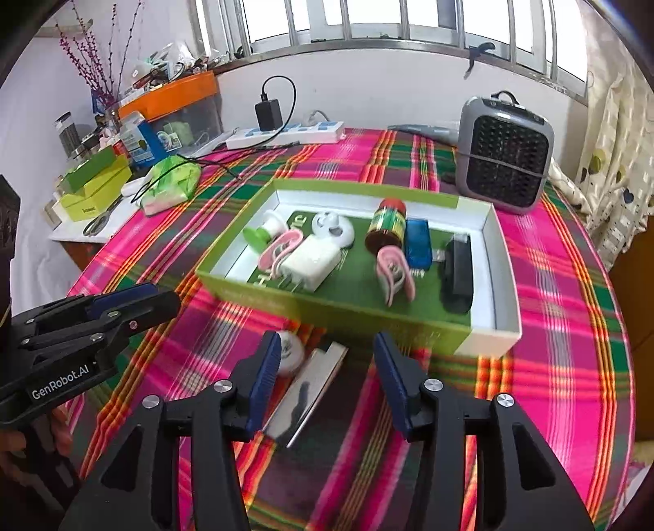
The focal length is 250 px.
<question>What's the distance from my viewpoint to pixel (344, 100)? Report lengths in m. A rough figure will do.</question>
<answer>Somewhere near 0.52m.</answer>
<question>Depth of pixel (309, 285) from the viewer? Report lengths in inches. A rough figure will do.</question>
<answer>7in or so.</answer>
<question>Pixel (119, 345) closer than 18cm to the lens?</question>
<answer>yes</answer>
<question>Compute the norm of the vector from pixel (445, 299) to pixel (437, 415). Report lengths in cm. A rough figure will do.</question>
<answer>It comes to 13cm.</answer>
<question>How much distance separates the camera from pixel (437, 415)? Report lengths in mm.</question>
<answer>61mm.</answer>
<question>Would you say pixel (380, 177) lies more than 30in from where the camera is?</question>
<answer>no</answer>
